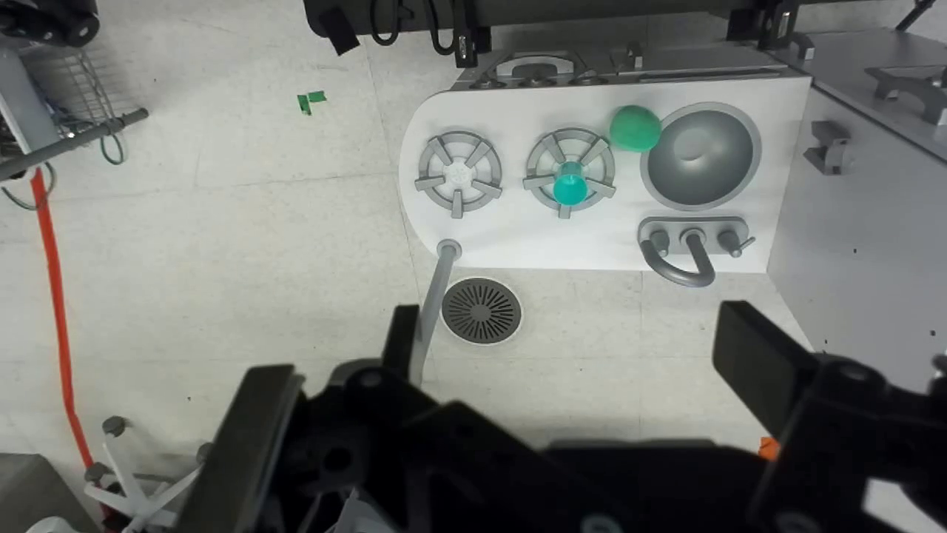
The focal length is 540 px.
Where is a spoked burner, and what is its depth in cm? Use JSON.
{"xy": [538, 157], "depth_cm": 83.8}
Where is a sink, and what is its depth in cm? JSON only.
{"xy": [706, 158], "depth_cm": 80.9}
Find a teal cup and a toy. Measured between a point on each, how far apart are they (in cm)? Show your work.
Teal cup: pixel (570, 187), depth ≈ 81.9 cm
Toy: pixel (635, 129), depth ≈ 76.2 cm
Offset in the image plane ≈ 10.9 cm
Depth offset = 81.9 − 76.2 = 5.7 cm
Straight-line distance = √(offset in the image plane² + depth offset²) = √(10.9² + 5.7²) = 12.3 cm
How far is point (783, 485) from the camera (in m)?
0.077
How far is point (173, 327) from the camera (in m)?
1.897
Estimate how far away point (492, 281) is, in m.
1.590
